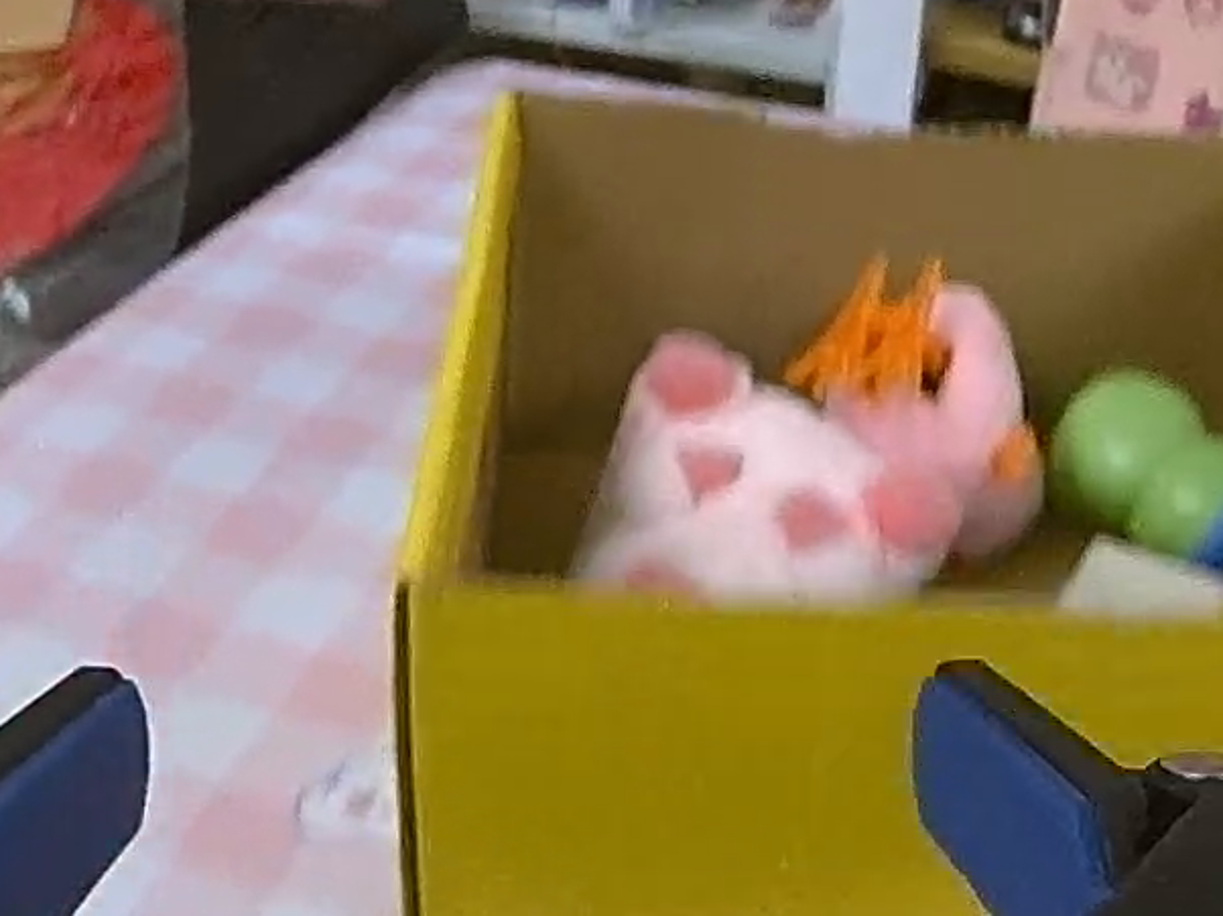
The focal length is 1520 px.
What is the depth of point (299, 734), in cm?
35.3
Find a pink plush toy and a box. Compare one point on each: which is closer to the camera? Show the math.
Pink plush toy: pixel (736, 494), depth ≈ 33.3 cm
Box: pixel (657, 805), depth ≈ 24.4 cm
Depths: 24.4 < 33.3
Closer to the camera: box
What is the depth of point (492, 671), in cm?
23.0
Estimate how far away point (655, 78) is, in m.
0.83
